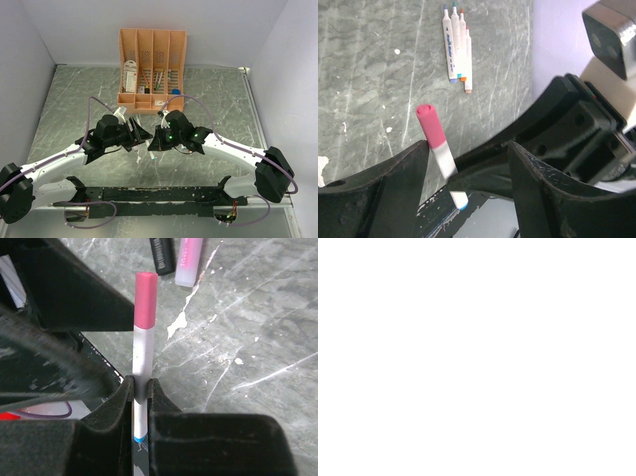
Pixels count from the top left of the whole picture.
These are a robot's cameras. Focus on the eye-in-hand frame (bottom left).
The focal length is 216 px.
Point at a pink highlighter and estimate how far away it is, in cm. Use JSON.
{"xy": [189, 260], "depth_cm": 21.9}
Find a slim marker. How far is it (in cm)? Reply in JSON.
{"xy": [142, 357], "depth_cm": 13.1}
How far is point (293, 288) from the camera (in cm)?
18.2
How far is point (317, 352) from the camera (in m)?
0.181
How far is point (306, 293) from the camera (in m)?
0.178
